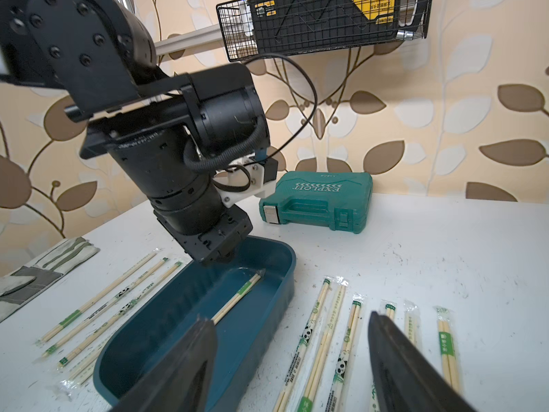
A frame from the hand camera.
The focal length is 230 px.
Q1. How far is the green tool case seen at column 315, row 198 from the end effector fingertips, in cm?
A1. The gap is 42.9 cm.

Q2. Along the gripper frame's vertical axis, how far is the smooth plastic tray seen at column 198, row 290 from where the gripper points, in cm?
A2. It's 20.7 cm down in the gripper's frame.

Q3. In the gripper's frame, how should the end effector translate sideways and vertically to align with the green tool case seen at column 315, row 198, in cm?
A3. Move the gripper 5.9 cm to the right and 13.4 cm down.

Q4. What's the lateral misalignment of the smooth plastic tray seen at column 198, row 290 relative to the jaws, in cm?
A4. Just about 15.0 cm to the left.

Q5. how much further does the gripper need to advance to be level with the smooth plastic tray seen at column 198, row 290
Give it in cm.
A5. Estimated 21.8 cm.

